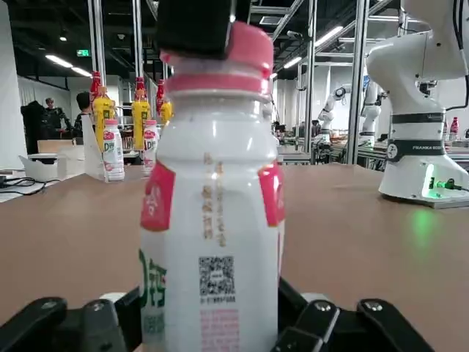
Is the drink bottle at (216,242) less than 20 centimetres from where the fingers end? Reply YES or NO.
YES.
